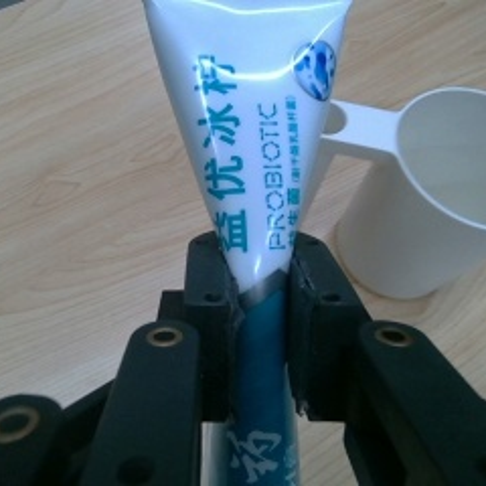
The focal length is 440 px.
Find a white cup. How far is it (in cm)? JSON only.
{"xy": [450, 193], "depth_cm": 25.0}
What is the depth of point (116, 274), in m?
0.262
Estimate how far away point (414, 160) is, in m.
0.241
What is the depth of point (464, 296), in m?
0.264
